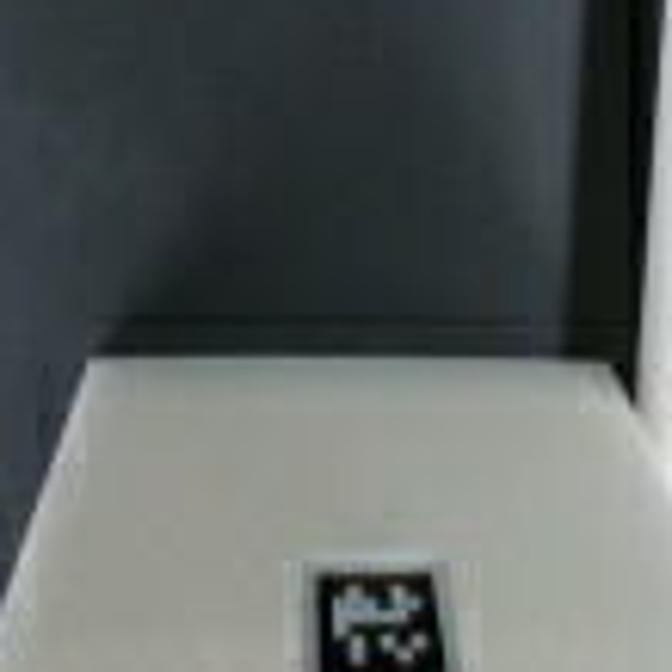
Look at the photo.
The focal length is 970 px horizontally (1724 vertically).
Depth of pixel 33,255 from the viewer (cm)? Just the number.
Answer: 21.8
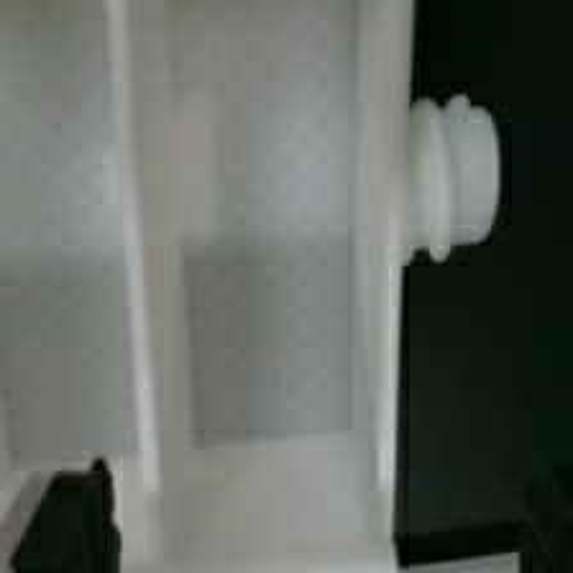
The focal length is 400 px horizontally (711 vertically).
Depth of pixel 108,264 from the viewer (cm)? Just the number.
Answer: 13.8
